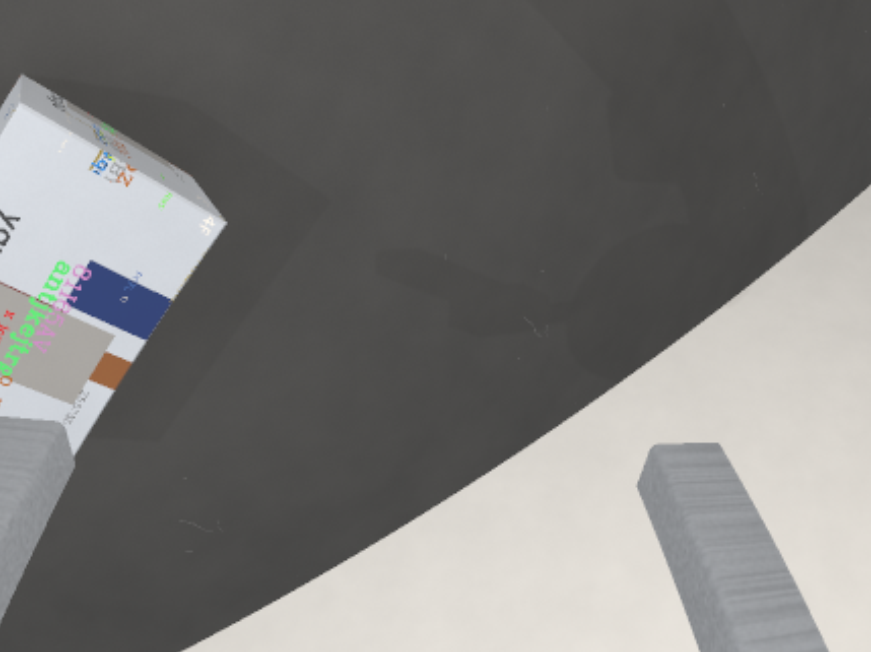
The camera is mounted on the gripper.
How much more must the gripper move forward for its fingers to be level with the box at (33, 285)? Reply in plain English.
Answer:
The box at (33, 285) lies ahead of the gripper tips, along the gripper axis, by 5.8 cm.
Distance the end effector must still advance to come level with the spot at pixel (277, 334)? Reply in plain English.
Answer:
Along where the gripper points, the separation between its tips and the spot at pixel (277, 334) is 13.3 cm.
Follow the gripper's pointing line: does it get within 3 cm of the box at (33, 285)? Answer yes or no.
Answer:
No.
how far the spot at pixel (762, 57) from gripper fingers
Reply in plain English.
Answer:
Measured at the fingertips, my distance to the spot at pixel (762, 57) is 32.7 cm.
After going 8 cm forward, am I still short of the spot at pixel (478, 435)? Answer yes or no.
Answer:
Yes.
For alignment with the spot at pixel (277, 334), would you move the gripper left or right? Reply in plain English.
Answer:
Measured against the claw, the spot at pixel (277, 334) lies left.
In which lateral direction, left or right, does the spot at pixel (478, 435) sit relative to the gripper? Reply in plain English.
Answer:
Measured against the claw, the spot at pixel (478, 435) lies right.
